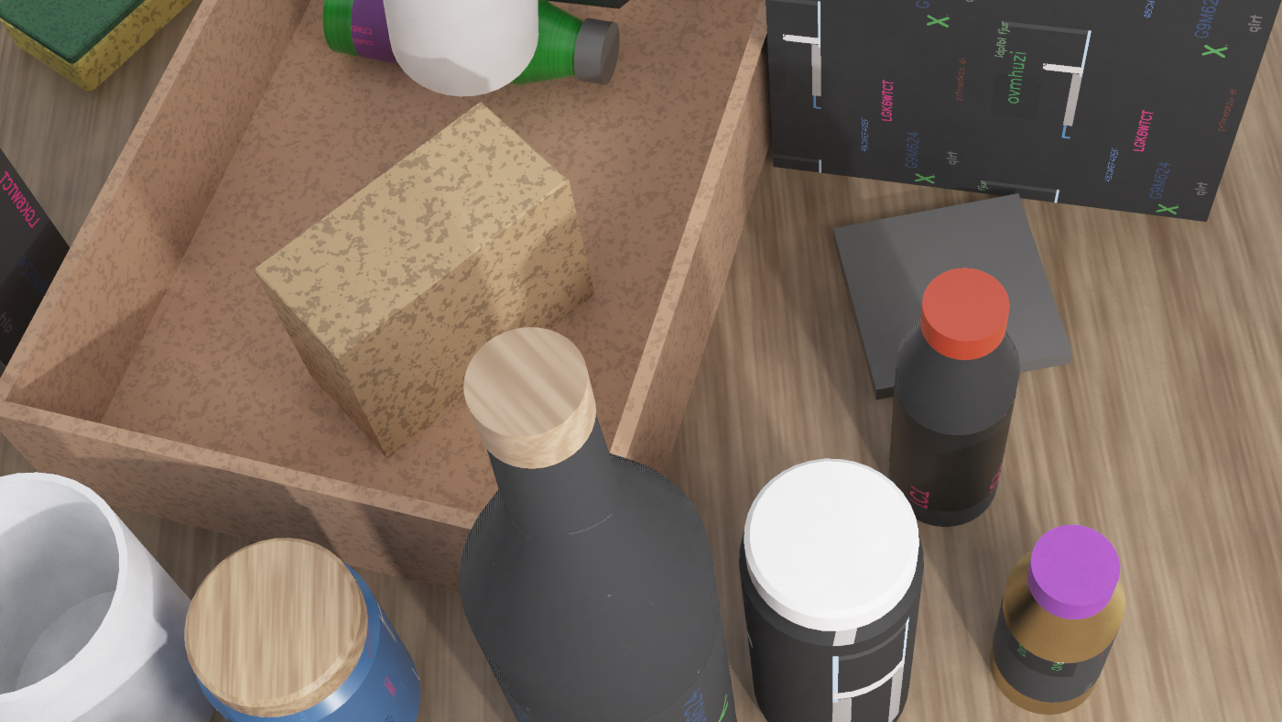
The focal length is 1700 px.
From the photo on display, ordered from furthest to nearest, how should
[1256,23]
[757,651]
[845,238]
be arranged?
[845,238] → [1256,23] → [757,651]

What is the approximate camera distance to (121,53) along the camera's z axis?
34.05 inches

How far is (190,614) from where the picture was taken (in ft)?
1.996

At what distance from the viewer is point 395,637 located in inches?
25.56

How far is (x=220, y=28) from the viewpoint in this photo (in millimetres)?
794

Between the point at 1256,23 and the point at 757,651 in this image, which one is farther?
the point at 1256,23

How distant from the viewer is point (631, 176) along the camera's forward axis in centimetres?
80.2

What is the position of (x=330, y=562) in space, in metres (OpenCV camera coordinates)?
(-0.112, 0.073, 0.613)

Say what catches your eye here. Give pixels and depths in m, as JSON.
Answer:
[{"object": "tile", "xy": [932, 247], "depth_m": 0.759}]

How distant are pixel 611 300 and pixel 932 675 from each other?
8.71 inches

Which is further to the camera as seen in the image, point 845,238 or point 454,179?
point 845,238

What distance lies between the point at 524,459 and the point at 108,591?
0.374 metres

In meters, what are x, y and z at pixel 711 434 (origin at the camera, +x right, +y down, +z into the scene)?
(0.030, 0.032, 0.734)

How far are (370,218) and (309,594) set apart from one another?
0.166 metres

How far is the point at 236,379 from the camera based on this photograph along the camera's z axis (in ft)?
2.517

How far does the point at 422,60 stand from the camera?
0.762 m

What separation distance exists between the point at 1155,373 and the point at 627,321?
23.0 centimetres

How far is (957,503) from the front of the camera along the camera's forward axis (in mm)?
682
